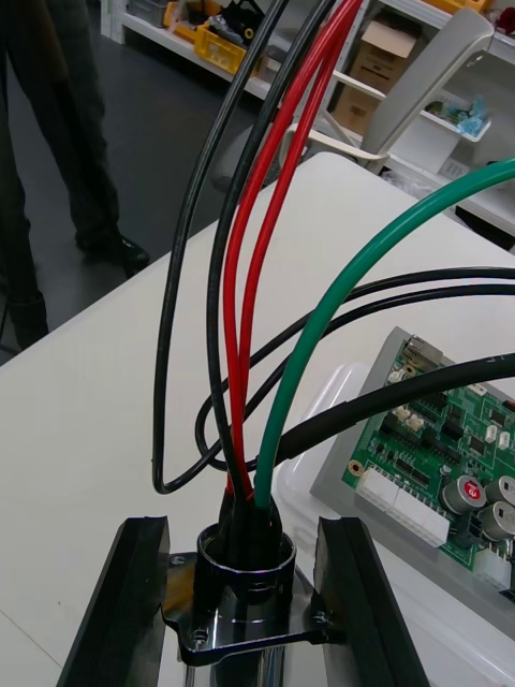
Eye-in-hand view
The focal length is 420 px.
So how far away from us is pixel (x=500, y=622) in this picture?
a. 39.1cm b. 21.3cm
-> b.
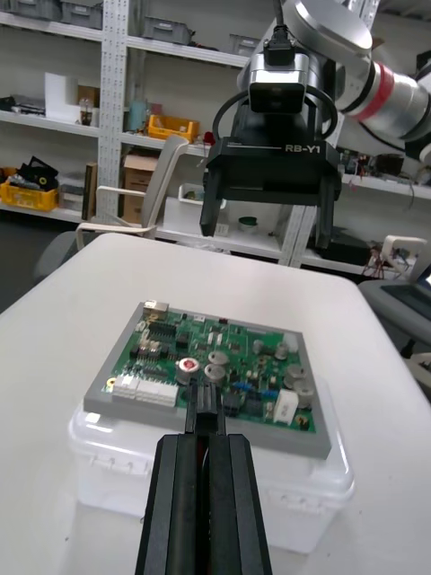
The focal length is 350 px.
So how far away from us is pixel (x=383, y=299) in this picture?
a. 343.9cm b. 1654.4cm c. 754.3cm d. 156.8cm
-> d.
